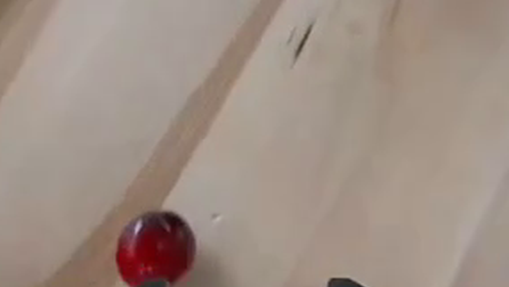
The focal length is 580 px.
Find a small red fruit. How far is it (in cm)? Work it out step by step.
Pixel: (155, 250)
Edges: (116, 253), (194, 242)
Size in pixels = sqrt((194 - 116)^2 + (253 - 242)^2) = 79 px
Real size: about 2.2 cm
Depth = focal length * real size / size in pixels = 580 * 2.2 / 79 = 16.2 cm
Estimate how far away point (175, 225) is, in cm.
16.0
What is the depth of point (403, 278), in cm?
17.8
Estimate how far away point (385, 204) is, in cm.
18.1
